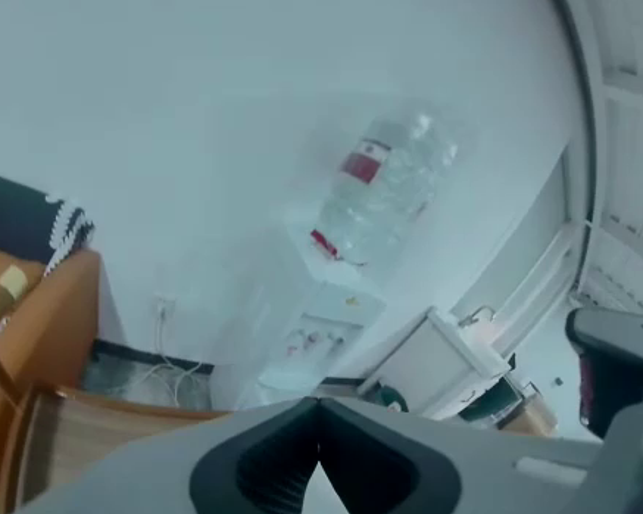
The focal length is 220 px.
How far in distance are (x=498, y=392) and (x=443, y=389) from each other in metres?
1.31

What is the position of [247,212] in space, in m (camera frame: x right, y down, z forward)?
(-0.225, -0.140, 0.667)

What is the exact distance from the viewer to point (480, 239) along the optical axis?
3.679ft

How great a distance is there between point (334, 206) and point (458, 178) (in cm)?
66.1

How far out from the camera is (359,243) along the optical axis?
1.872 feet

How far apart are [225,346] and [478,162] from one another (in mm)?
1369

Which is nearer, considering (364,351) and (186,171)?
(186,171)

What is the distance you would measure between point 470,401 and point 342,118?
1904 millimetres

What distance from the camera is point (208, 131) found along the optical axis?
1.727ft

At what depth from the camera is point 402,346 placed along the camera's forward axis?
1.31m

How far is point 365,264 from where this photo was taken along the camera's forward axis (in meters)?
0.72

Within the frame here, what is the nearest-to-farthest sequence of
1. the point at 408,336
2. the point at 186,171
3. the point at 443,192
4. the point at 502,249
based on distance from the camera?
the point at 186,171 < the point at 443,192 < the point at 408,336 < the point at 502,249

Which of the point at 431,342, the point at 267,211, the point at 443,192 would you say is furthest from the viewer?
the point at 431,342

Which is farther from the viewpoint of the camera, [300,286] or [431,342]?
[431,342]

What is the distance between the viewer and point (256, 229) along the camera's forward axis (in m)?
0.70

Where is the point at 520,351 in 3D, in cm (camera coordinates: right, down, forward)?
(409.2, 177.5, 338.3)

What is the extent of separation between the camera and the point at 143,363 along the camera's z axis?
76.2 centimetres

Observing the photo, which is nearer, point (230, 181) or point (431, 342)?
point (230, 181)

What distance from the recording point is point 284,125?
58.6 cm

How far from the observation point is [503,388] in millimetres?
1554

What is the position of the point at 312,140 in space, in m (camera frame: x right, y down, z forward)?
(-0.025, -0.344, 0.629)

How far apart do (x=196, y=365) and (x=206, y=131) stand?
0.95 meters

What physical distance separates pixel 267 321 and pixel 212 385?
23.13 inches
